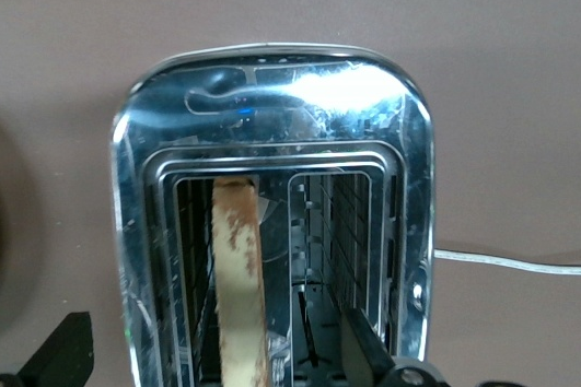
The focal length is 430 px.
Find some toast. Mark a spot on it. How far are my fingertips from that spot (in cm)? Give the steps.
Where the fingertips would meet: at (217, 317), depth ~ 16.4 cm
Toast: at (240, 293), depth ~ 18.0 cm
Ahead = object depth - fingertip depth = 18.0 - 16.4 = 1.6 cm
Right of the fingertips ~ 0.9 cm
Down from the fingertips ~ -0.5 cm
Total distance = sqrt(ahead**2 + right**2 + down**2) = sqrt(1.6**2 + 0.9**2 + (-0.5)**2) = 1.9 cm
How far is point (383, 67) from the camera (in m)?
0.186
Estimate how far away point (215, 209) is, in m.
0.181
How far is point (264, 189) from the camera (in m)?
0.194
